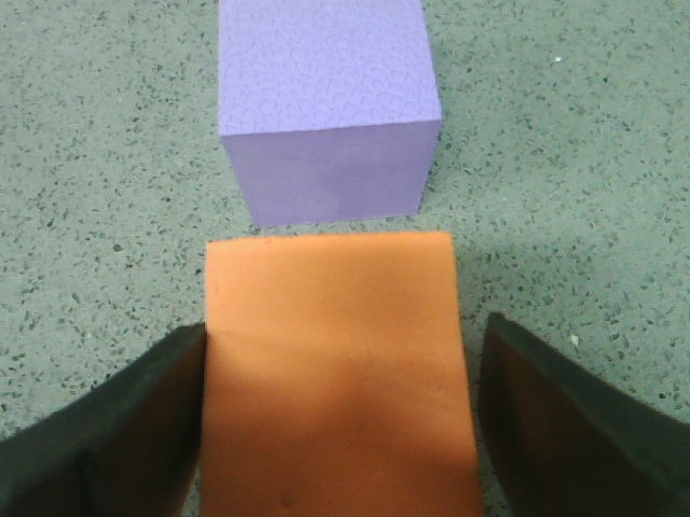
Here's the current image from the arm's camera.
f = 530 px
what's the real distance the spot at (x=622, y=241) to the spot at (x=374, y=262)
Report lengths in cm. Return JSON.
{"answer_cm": 12.2}

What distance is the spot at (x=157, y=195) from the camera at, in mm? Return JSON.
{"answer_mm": 201}

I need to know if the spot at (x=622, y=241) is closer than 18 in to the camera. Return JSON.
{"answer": true}

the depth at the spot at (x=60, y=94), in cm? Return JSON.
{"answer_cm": 22.1}

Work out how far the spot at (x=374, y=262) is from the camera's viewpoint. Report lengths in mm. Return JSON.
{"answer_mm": 112}

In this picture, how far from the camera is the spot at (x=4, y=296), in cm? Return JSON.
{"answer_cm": 18.5}

